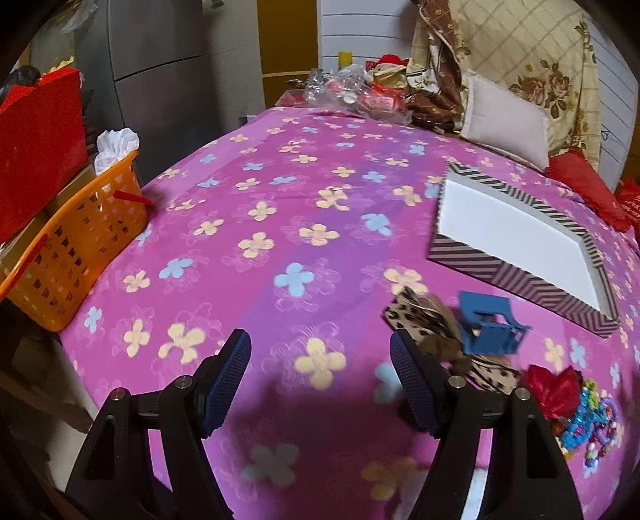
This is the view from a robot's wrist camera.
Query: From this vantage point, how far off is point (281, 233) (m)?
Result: 0.285 m
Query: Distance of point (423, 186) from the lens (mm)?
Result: 358 mm
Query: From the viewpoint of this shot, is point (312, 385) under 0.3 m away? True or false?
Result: true
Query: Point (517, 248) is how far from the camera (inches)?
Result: 10.4 in
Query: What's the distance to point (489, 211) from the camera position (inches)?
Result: 12.5 in
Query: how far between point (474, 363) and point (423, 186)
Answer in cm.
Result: 29.3 cm
